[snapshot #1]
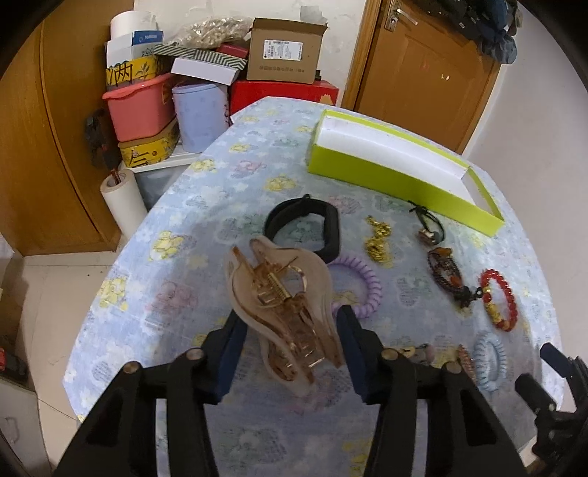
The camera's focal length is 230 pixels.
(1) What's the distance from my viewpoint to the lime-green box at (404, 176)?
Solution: 20.4 cm.
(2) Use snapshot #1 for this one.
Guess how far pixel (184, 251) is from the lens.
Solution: 15.3 cm.
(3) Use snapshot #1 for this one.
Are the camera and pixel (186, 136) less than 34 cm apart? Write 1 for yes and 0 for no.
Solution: 0
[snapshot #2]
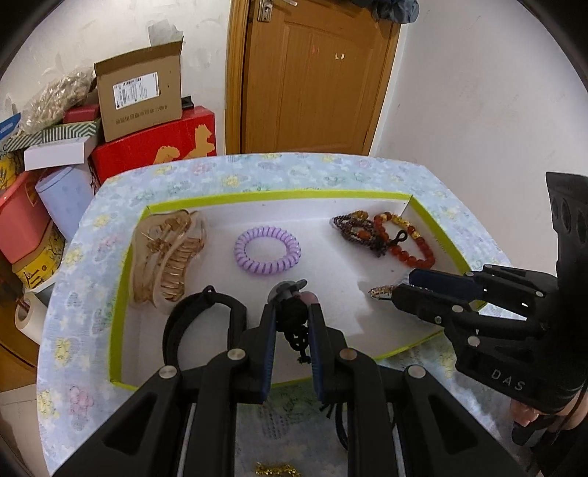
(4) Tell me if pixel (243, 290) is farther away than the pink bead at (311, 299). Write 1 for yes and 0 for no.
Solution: 1
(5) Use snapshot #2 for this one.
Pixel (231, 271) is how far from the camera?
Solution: 17.3 cm.
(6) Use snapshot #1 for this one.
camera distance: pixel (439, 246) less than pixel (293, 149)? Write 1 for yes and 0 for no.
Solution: 1
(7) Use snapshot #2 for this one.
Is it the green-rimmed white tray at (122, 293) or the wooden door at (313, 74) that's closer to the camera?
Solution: The green-rimmed white tray.
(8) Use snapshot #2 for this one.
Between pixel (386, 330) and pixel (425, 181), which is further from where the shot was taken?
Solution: Pixel (425, 181).
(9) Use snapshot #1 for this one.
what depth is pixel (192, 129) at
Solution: 63.7 cm.
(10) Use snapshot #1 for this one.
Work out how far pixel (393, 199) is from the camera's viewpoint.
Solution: 22.5 cm.
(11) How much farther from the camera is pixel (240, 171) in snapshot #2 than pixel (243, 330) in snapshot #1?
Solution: 17.7 cm.
